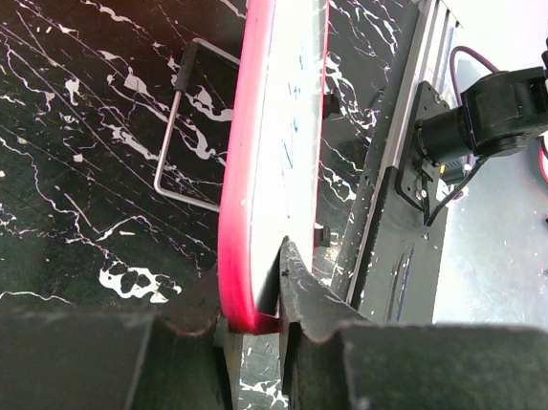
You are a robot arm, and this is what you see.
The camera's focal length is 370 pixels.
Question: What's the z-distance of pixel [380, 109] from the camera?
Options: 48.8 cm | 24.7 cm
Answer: 48.8 cm

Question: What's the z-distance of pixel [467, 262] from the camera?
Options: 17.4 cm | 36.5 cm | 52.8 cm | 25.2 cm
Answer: 52.8 cm

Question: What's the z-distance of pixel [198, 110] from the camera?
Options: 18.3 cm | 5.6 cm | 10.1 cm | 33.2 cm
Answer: 33.2 cm

